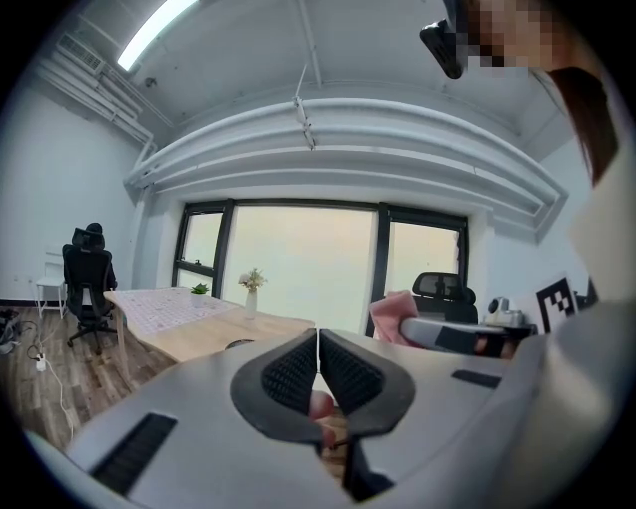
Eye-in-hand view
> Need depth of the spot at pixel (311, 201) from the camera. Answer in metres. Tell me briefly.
The depth is 1.48 m.
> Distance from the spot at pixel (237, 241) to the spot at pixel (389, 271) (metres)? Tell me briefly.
Estimated: 1.67 m.
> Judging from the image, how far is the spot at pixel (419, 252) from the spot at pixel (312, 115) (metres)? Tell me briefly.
roughly 1.40 m
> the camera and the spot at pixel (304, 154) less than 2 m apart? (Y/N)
Y
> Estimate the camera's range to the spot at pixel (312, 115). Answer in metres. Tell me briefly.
Around 0.74 m.
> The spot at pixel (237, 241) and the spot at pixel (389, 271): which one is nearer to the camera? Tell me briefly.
The spot at pixel (389, 271) is closer.
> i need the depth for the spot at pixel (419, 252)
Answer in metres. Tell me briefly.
About 1.27 m.
